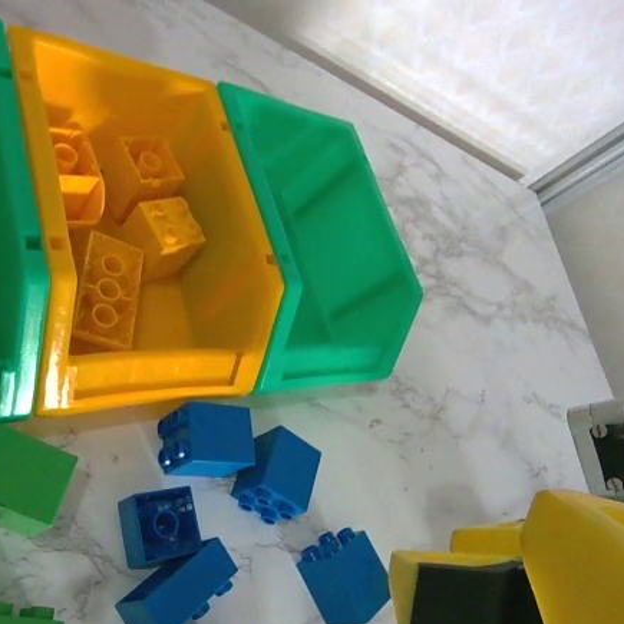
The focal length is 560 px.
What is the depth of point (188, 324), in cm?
34.4
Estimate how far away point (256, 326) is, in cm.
29.7
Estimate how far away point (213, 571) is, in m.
0.257
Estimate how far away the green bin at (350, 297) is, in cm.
37.7
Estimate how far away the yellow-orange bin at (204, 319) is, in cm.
30.2
